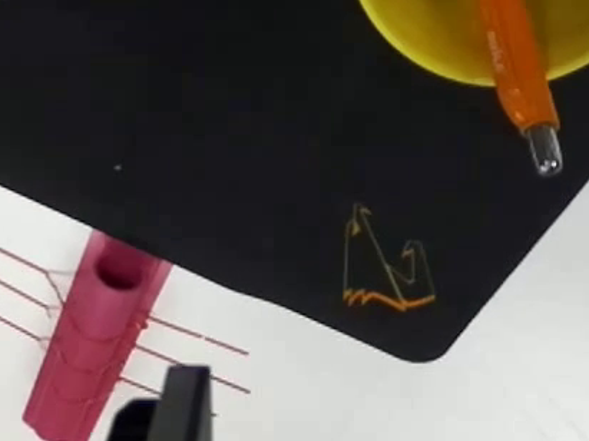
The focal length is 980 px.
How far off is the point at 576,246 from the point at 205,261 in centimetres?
17.6

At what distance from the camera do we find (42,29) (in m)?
0.422

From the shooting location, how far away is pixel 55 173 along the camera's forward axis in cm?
47.2

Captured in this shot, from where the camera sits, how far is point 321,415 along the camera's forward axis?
0.548 metres

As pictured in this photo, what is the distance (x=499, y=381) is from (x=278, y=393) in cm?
12.3

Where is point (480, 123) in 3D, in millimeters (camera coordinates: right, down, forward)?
(76, -39, 405)

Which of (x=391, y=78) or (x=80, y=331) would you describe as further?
(x=80, y=331)

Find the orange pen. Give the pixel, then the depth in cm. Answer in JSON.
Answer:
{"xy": [503, 10], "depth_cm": 26.6}

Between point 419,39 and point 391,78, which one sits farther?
point 391,78

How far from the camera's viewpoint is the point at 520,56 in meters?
0.264

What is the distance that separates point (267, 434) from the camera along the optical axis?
0.572m

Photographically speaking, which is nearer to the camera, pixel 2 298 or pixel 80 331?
pixel 80 331

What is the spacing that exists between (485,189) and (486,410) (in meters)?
0.146

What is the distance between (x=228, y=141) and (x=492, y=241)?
126 millimetres

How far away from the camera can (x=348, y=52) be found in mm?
397

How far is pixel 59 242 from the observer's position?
508mm

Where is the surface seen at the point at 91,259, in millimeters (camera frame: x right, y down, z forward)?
(-102, 20, 490)

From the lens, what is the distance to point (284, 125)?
42.6 cm
